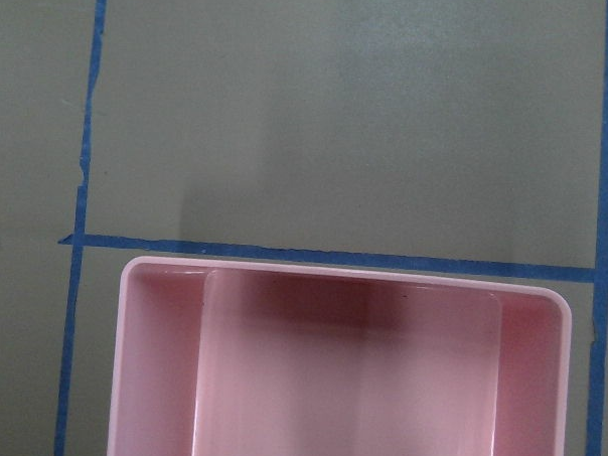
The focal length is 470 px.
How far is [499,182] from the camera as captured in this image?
33.7 cm

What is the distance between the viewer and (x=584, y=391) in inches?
12.63

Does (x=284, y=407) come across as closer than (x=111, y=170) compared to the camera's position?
Yes

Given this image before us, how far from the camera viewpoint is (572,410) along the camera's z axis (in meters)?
0.321

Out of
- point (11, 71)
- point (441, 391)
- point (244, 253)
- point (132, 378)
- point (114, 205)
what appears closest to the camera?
point (132, 378)

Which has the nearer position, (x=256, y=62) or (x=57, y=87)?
(x=256, y=62)

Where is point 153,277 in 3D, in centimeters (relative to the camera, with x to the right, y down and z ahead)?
(-9.6, 3.2, 29.8)

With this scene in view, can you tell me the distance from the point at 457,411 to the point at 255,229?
0.200 meters

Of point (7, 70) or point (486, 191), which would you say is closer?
point (486, 191)

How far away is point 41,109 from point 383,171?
0.995 feet

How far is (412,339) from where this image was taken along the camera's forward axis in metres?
0.340

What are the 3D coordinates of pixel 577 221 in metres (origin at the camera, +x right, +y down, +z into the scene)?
(0.192, -0.004, 0.327)

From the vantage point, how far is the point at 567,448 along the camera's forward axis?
1.052 feet

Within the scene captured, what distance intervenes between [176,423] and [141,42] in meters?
0.309

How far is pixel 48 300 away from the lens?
400mm

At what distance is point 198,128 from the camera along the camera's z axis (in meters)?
0.382

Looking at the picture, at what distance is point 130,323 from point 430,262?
0.689 feet

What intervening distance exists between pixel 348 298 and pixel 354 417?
0.285ft

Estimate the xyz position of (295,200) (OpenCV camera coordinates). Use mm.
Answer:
(-7, -21, 364)

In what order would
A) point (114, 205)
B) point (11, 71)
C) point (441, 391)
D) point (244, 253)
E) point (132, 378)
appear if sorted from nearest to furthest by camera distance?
point (132, 378) < point (441, 391) < point (244, 253) < point (114, 205) < point (11, 71)

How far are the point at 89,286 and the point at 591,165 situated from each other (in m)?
0.401

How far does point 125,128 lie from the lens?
0.394 meters

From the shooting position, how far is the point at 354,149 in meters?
0.358
